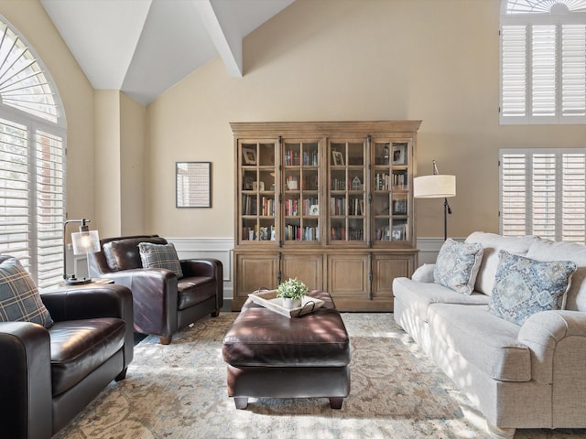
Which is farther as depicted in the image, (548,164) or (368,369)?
(548,164)

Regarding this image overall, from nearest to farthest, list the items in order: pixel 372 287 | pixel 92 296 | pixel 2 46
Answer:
pixel 92 296 → pixel 2 46 → pixel 372 287

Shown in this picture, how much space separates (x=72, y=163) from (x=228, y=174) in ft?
5.35

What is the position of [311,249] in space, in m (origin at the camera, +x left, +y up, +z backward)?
(-0.21, -0.33, -3.53)

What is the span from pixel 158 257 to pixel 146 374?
1.19 meters

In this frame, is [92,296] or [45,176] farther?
[45,176]

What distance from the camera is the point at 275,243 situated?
3.58 metres

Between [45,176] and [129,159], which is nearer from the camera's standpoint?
[45,176]

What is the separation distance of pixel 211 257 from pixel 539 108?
4.47 m

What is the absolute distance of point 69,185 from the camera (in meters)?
3.12

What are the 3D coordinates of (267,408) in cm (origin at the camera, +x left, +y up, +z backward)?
(14, -107, -180)

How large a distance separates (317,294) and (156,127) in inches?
120

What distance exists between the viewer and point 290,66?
395 centimetres

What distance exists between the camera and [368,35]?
12.9 feet

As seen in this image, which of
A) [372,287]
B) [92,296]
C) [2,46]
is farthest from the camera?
[372,287]

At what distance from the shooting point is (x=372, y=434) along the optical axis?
1.59 meters

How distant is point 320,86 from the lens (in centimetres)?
396

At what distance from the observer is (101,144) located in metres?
3.54

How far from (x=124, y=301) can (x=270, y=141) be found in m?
2.23

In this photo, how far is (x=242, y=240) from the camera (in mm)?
3596

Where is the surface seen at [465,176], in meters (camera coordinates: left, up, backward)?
(-2.14, 0.54, -3.92)

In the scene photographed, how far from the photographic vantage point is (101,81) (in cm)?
344

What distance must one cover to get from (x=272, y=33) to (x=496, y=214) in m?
3.56
